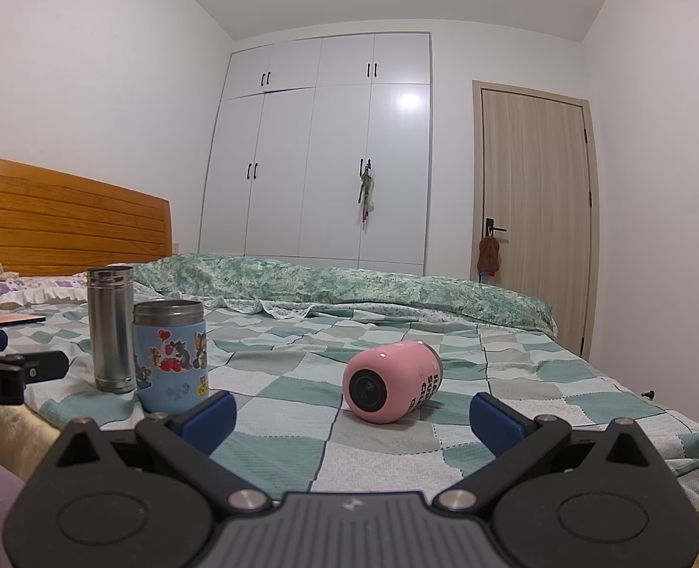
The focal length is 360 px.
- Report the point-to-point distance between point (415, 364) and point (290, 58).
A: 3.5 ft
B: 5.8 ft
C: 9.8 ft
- C
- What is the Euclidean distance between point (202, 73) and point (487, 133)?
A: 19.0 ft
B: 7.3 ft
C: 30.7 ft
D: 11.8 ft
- B
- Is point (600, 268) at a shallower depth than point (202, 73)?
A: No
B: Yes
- B
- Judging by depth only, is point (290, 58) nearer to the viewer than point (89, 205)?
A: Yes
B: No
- B
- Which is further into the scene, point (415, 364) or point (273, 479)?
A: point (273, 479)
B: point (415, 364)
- B
